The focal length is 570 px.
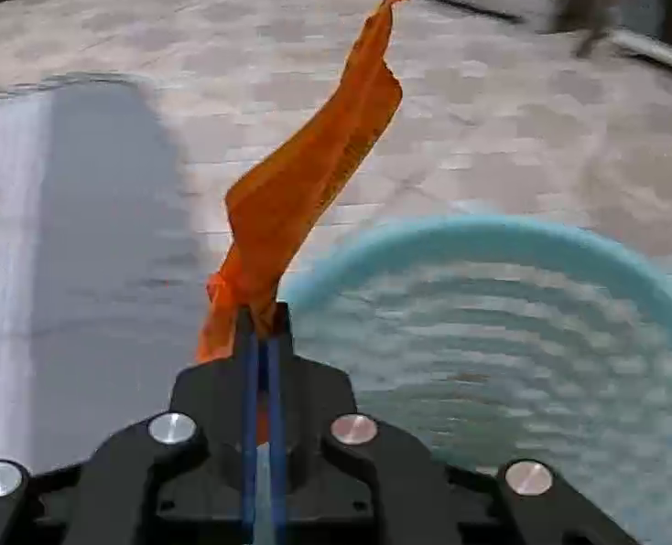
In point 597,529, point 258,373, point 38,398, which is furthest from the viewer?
point 38,398

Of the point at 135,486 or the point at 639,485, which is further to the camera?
the point at 639,485

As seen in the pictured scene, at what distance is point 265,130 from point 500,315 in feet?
3.420

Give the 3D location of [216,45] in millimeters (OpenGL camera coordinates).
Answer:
(-365, 703, -1622)

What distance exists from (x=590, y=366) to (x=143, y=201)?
0.966 feet

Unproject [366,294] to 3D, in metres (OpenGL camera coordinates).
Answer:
(0.016, -0.012, -0.291)

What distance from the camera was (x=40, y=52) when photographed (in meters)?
1.600

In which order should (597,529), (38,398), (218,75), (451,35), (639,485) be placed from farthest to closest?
(451,35), (218,75), (639,485), (38,398), (597,529)

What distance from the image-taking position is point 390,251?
0.931 ft

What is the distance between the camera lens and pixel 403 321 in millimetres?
322

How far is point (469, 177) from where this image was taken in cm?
117.3

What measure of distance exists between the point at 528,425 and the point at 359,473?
334 millimetres

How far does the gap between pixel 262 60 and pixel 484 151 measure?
0.718m

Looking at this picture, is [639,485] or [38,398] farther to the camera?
[639,485]

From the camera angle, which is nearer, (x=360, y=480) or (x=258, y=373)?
(x=360, y=480)

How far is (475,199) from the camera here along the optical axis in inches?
44.10

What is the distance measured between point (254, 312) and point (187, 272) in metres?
0.196

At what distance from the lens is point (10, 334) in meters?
0.253

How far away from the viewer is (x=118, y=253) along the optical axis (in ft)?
0.985

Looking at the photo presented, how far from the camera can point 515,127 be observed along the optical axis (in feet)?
4.324

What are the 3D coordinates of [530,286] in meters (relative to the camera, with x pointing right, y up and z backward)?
(0.112, -0.011, -0.312)

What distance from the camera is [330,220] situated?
1065mm
